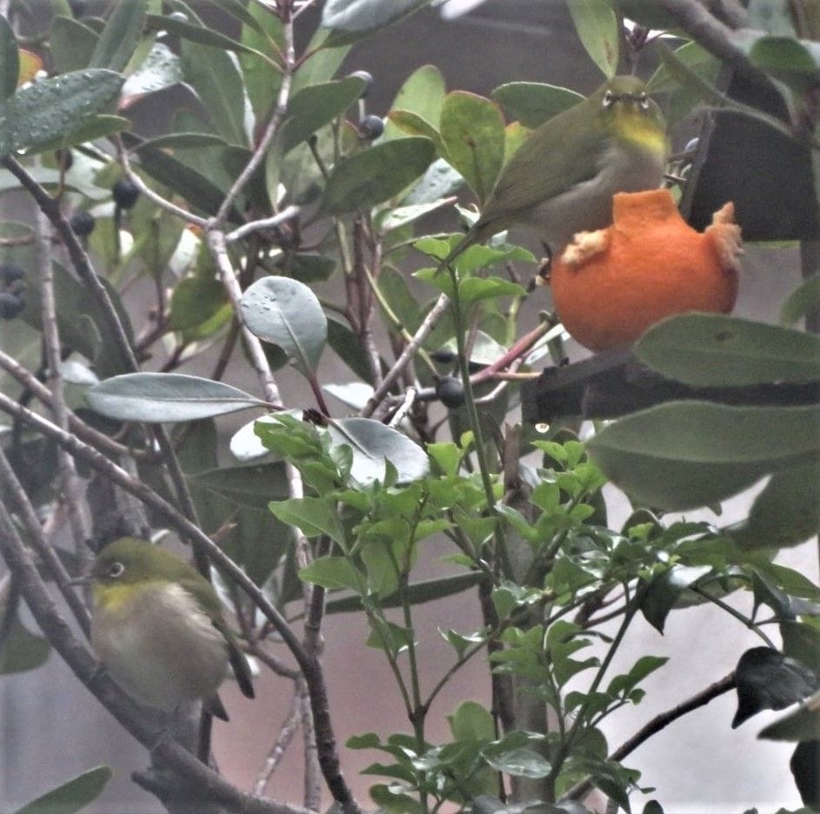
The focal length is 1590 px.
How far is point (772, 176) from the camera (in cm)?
62.4
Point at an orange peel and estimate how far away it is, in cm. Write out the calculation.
Pixel: (643, 270)
Edge pixels: (555, 304), (739, 235)
Apparent span = √((739 - 555)² + (304 - 235)²) = 197 px
Real span ≈ 7.0 cm
Distance from the camera = focal length · real span / apparent span = 1590 · 7.0 / 197 = 56.5 cm
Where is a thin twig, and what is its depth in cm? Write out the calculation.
Pixel: (407, 355)
Edge pixels: (363, 417), (447, 296)
Apparent span = √((447 - 363)² + (417 - 296)²) = 147 px
Real span ≈ 5.8 cm
Distance from the camera = focal length · real span / apparent span = 1590 · 5.8 / 147 = 62.7 cm
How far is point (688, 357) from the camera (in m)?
0.442
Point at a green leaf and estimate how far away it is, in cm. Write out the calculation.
Pixel: (165, 397)
Edge pixels: (87, 396), (264, 403)
Apparent span = √((264 - 87)² + (403 - 396)²) = 177 px
Real span ≈ 6.4 cm
Distance from the camera = focal length · real span / apparent span = 1590 · 6.4 / 177 = 57.5 cm
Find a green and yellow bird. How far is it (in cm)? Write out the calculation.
Pixel: (577, 166)
Edge pixels: (442, 265), (657, 107)
Apparent span = √((657 - 442)² + (265 - 107)²) = 267 px
Real span ≈ 10.3 cm
Distance from the camera = focal length · real span / apparent span = 1590 · 10.3 / 267 = 61.3 cm
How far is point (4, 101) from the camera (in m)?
0.584
